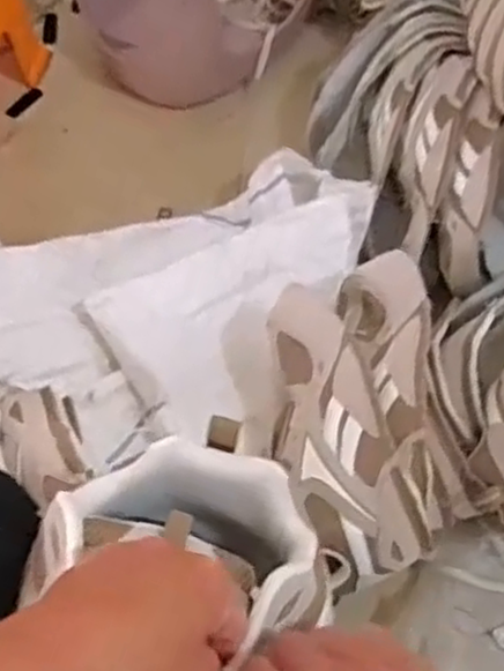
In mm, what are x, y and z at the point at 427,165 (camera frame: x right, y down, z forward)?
(171, -160, 872)

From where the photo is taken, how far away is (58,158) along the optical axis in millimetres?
1044

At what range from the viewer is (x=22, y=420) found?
0.585 m

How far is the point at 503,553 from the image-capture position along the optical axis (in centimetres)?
74.2

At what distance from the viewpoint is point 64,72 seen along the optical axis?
42.73 inches

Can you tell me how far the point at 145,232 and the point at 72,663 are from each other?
0.695 metres

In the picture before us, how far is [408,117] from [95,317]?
0.373 meters

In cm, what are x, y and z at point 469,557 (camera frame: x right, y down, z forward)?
(19.8, 20.3, 74.5)

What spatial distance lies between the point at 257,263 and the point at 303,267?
0.146ft

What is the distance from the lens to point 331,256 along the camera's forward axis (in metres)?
0.830

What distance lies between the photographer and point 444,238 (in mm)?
854

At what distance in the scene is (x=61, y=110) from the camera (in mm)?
1062

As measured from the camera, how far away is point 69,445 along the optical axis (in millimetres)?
572

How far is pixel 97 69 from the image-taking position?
3.586ft

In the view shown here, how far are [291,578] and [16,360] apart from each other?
0.518 m

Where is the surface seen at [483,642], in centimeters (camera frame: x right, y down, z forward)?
(20.8, 27.5, 72.0)
